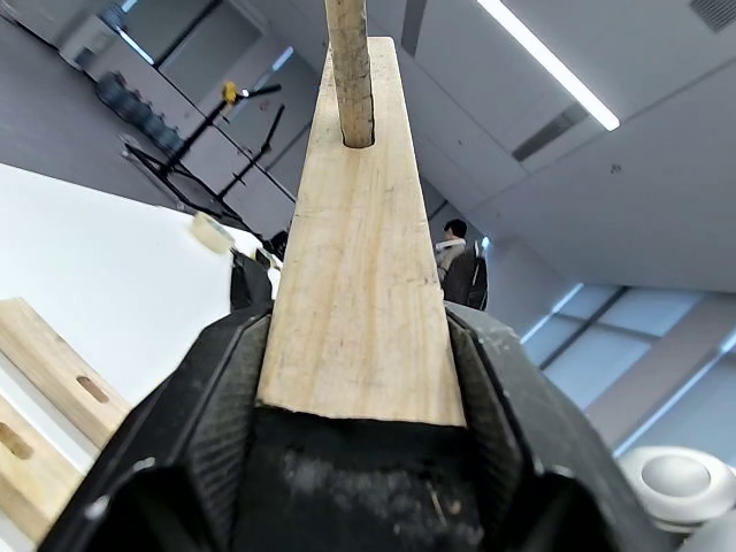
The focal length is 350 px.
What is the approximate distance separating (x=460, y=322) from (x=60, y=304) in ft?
1.478

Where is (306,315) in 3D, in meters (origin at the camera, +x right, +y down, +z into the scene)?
(-0.015, 0.005, 0.084)

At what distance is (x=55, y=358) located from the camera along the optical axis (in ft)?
0.939

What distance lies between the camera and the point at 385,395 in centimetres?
7.1

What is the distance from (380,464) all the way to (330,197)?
76 mm

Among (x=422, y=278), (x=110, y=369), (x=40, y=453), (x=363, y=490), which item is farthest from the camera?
(x=110, y=369)

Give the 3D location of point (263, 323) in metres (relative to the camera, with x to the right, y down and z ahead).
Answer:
(-0.024, 0.007, 0.082)

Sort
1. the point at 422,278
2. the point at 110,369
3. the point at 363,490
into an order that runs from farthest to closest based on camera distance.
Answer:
1. the point at 110,369
2. the point at 422,278
3. the point at 363,490

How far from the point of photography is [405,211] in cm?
10.4

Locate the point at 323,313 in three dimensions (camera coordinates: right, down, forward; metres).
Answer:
(-0.011, 0.005, 0.084)

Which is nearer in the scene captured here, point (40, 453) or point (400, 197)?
point (400, 197)

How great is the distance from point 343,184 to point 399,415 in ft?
0.240

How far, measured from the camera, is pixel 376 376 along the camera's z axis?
0.074m

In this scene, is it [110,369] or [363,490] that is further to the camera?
[110,369]

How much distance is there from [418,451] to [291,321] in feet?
0.132

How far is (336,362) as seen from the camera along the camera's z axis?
7.6 cm

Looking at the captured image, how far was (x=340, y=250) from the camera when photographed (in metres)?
0.096

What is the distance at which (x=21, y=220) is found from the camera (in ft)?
1.371

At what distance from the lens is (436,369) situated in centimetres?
7.5

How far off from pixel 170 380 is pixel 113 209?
0.735 m

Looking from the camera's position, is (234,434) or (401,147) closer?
(234,434)

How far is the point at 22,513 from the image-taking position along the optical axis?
0.201 meters
